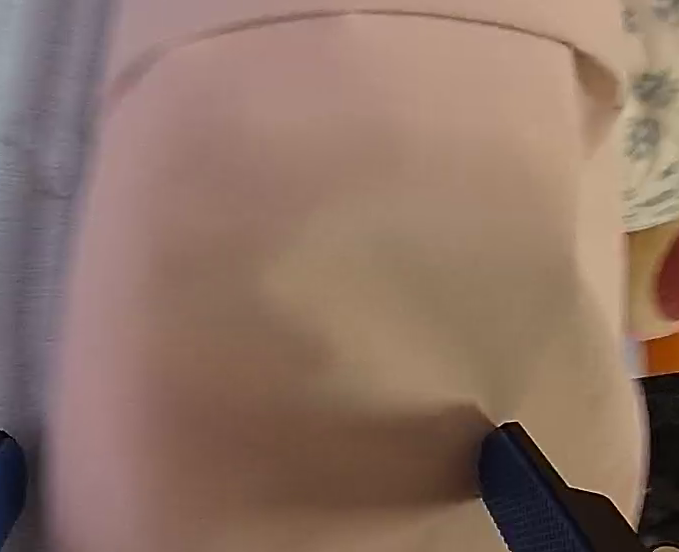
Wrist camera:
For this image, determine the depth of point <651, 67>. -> Maybe 40 centimeters.
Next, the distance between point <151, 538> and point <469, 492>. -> About 7 centimeters.
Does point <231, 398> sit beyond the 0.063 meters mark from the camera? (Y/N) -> Y.
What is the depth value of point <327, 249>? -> 11 centimeters, roughly.
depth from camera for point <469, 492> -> Depth: 13 centimeters.
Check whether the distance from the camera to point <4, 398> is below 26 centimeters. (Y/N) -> Y.
